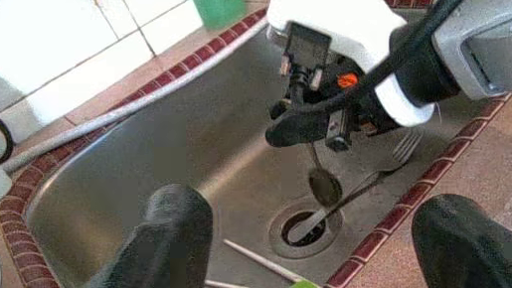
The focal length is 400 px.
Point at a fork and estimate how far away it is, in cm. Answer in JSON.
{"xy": [402, 154], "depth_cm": 46.6}
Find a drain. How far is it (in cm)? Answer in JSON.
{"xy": [324, 233], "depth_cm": 42.4}
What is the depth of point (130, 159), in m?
0.431
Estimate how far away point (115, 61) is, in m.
0.481
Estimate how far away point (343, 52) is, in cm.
20.3
